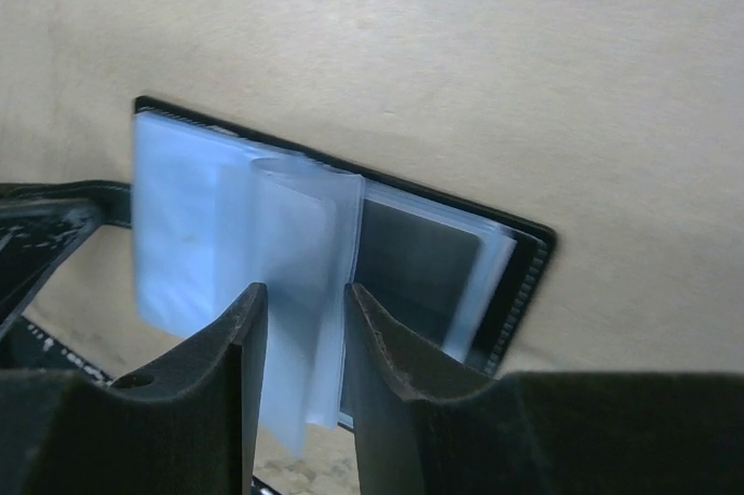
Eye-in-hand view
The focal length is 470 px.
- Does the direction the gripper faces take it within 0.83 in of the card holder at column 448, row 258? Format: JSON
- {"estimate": false}
